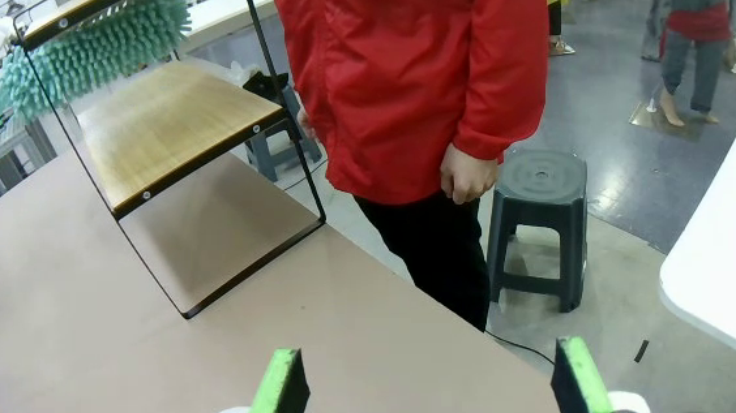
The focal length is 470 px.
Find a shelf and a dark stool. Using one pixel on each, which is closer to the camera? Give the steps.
Shelf: pixel (161, 117), depth: about 51.8 cm
Dark stool: pixel (542, 189), depth: about 127.2 cm
Comparison: 51.8 < 127.2
Answer: shelf
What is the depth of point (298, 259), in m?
0.531
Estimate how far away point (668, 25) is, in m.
1.907
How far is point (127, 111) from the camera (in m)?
0.571
